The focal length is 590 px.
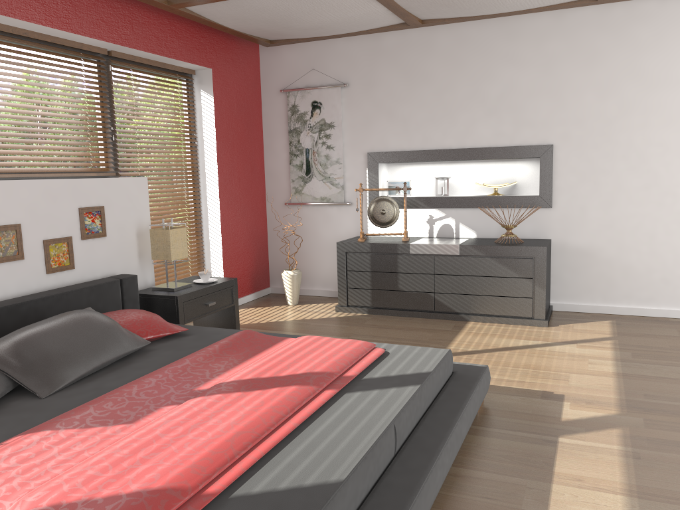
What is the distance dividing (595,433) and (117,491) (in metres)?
2.04

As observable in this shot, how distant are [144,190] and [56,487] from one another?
9.33 ft

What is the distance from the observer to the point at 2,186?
125 inches

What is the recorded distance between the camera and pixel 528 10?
174 inches

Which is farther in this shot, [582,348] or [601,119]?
[601,119]

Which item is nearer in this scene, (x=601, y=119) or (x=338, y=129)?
(x=601, y=119)

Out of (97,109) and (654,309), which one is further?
(654,309)

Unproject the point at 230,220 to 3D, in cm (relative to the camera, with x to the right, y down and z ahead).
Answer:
(-99, -32, 533)

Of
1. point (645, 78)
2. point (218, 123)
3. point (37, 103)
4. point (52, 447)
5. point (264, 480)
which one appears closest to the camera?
point (264, 480)

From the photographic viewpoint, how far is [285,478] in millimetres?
1711

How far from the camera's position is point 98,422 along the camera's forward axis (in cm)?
207

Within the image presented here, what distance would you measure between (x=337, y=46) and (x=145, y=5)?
179 cm

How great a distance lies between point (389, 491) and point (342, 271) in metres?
3.25

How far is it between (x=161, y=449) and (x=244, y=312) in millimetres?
3393

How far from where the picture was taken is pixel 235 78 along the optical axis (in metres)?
5.33

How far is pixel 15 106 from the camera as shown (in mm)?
3518

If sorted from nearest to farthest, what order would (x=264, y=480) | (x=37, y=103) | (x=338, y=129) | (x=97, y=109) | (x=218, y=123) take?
(x=264, y=480)
(x=37, y=103)
(x=97, y=109)
(x=218, y=123)
(x=338, y=129)

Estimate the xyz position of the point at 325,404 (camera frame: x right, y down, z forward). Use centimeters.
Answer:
(-6, 57, 225)

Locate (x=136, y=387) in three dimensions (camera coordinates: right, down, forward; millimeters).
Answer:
(-824, 536, 2383)

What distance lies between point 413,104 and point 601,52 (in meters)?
1.53

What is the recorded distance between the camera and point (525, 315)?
4487 millimetres

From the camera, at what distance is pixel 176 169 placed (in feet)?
16.1

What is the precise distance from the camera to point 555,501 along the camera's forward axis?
2.10m
